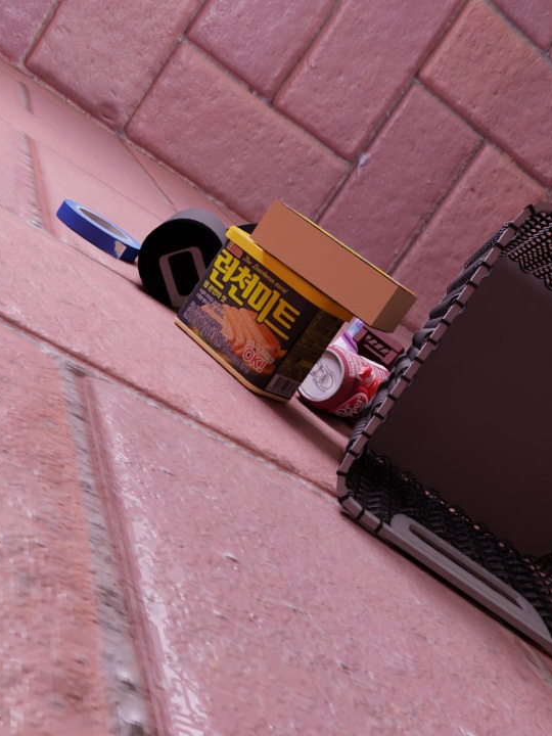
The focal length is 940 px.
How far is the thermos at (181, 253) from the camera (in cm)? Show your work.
Edge pixels: (206, 210), (149, 294)
True size parallel to the image plane ~ 10.7 cm
Apparent size = sqrt((206 - 149)**2 + (294 - 210)**2) = 102 px
Distance from the camera = focal length * true size / apparent size = 940 * 10.7 / 102 = 98.6 cm
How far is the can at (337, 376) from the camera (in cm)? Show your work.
Edge pixels: (359, 355), (319, 410)
True size parallel to the image plane ~ 6.7 cm
Apparent size = sqrt((359 - 319)**2 + (410 - 355)**2) = 68 px
Distance from the camera = focal length * true size / apparent size = 940 * 6.7 / 68 = 92.6 cm
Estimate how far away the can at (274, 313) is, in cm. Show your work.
Edge pixels: (201, 276), (315, 364)
True size parallel to the image plane ~ 12.7 cm
Apparent size = sqrt((315 - 201)**2 + (364 - 276)**2) = 144 px
Distance from the camera = focal length * true size / apparent size = 940 * 12.7 / 144 = 82.9 cm
